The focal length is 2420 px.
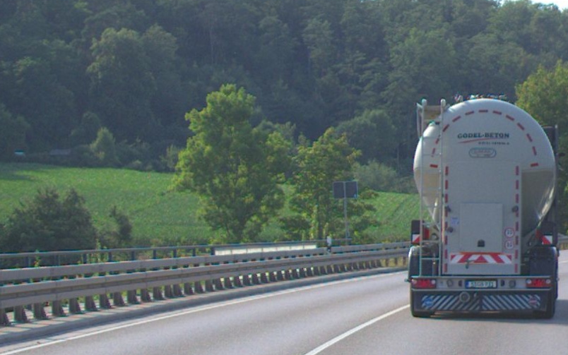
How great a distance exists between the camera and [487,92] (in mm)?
41294

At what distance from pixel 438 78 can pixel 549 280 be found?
3.93 meters

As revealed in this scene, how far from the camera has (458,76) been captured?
4117cm

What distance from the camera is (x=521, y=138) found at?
40.9m

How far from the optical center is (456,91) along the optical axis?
41.4 metres

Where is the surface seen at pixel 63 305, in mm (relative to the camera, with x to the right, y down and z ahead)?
(-3198, 1856, 35332)

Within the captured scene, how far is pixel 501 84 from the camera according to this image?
41102 mm

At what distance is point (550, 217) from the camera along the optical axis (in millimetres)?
41873

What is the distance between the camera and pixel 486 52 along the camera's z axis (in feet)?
135

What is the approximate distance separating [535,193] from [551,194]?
62.4 inches

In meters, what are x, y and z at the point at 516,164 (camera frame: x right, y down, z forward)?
(3.92, -0.23, 40.77)

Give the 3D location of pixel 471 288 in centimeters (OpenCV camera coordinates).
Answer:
(315, 185, 4062)

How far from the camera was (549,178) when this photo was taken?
41.5 m

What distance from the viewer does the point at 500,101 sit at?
4102 cm
